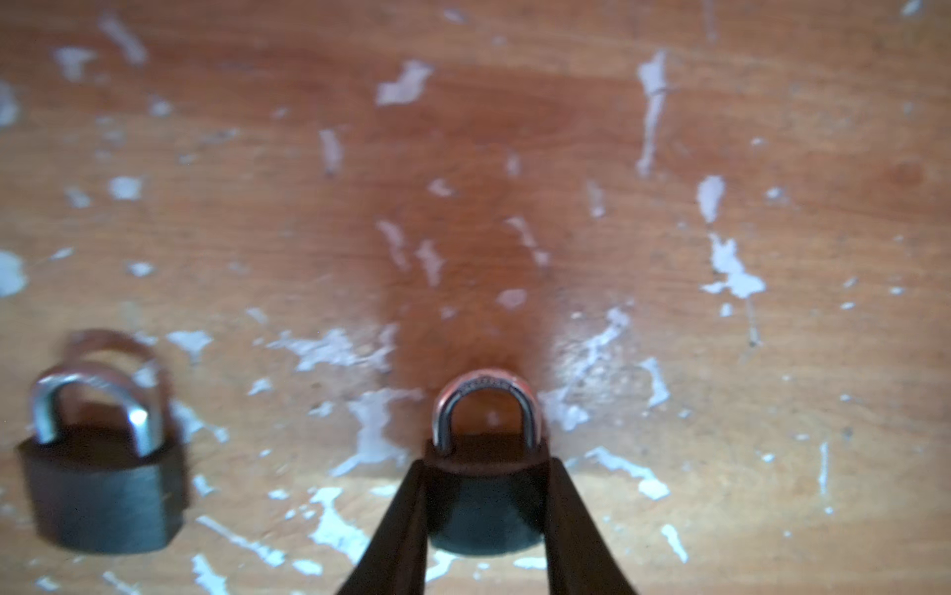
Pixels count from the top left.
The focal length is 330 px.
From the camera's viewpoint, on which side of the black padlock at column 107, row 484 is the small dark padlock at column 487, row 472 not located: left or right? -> left
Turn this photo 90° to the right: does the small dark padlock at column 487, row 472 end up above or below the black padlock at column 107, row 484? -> below
